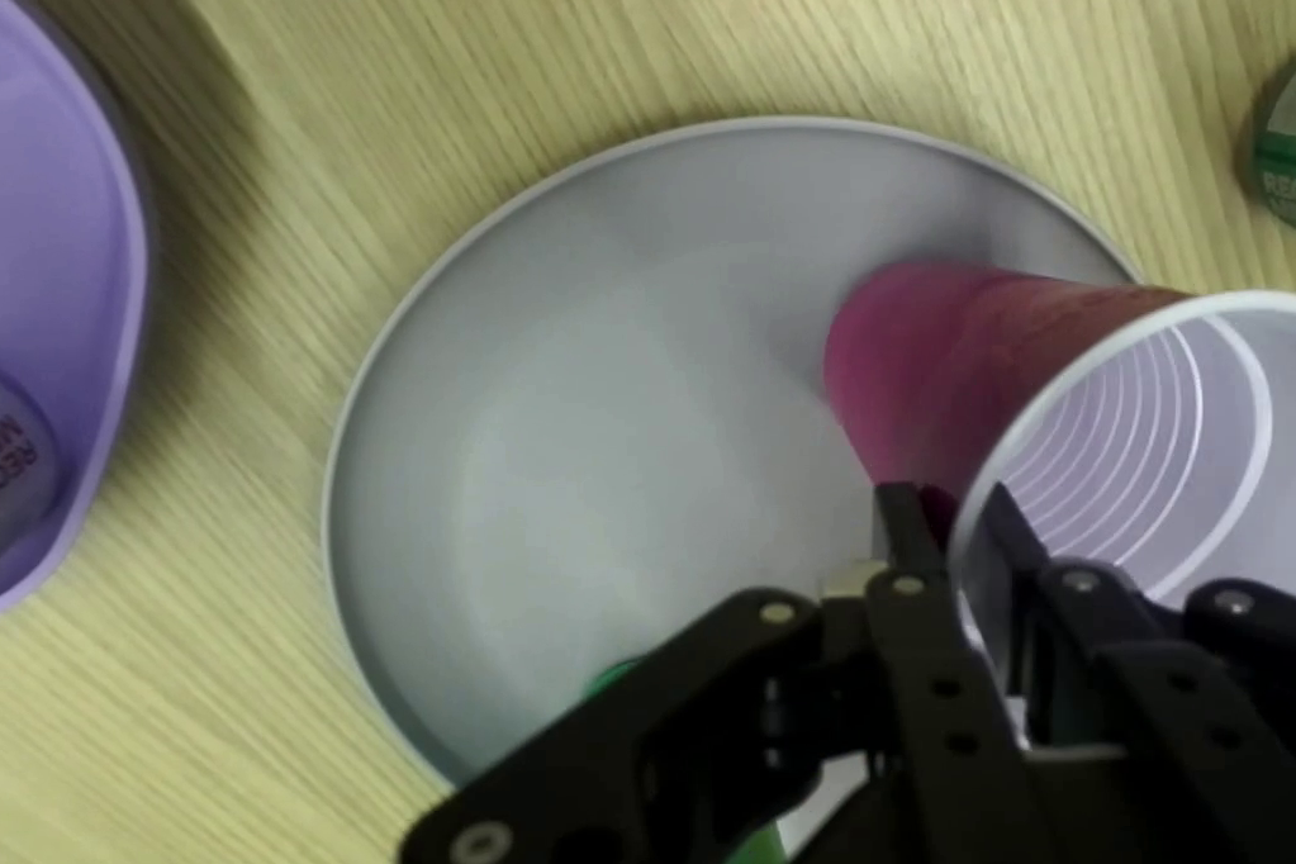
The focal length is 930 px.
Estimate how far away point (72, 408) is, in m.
0.245
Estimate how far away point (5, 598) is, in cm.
23.1
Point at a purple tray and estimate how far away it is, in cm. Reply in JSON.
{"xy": [51, 200], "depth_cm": 22.8}
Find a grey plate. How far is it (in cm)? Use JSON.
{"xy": [597, 473], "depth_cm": 27.5}
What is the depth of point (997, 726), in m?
0.094
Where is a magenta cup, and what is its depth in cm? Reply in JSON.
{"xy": [1182, 419], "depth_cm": 19.9}
